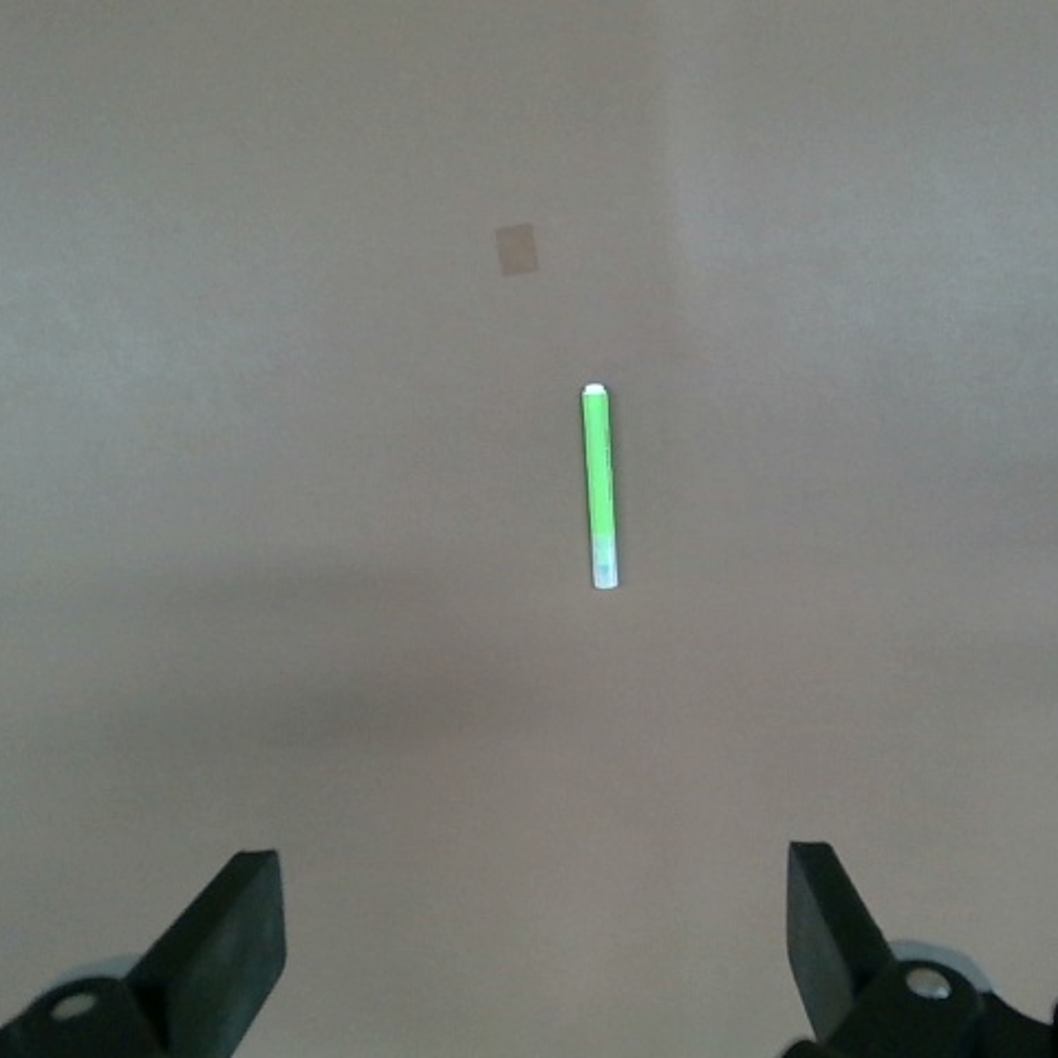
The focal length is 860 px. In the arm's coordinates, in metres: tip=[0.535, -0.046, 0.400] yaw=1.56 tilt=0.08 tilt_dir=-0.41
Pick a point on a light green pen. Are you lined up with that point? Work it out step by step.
Light green pen: at (594, 397)
Spot straight below the gripper: (598, 531)
Offset right in the image: about -0.001 m
Offset up in the image: about 0.087 m
Image right, in the arm's axes = (cos(yaw), sin(yaw)) = (cos(1.56), sin(1.56)) = (0.011, 1.000)
Image up, in the arm's axes = (-sin(yaw), cos(yaw)) = (-1.000, 0.011)
Move = offset right * image right + offset up * image up = -0.001 * (0.011, 1.000) + 0.087 * (-1.000, 0.011) = (-0.087, 0.000) m
New position = tip + move = (0.535, -0.046) + (-0.087, 0.000) = (0.448, -0.046) m
Length of the move = sqrt((-0.087)^2 + 0.000^2) = 0.087 m
Lined up (within 0.02 m)? 0.087 >= 0.02, so no
